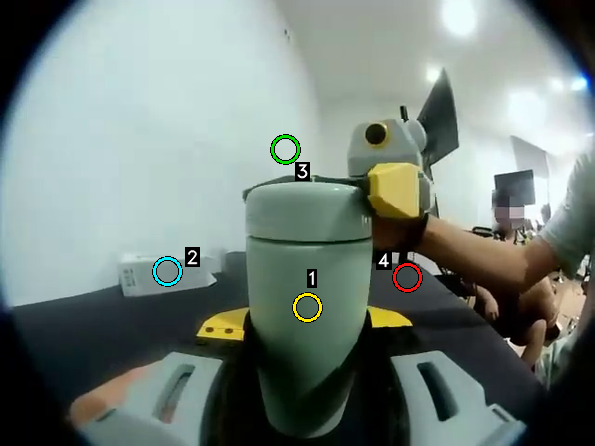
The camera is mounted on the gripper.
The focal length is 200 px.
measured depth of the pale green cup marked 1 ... 7 centimeters.
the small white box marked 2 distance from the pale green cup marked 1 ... 33 centimeters.
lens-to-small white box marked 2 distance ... 29 centimeters.
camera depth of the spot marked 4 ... 46 centimeters.
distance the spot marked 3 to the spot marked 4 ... 105 centimeters.
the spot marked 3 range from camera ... 121 centimeters.
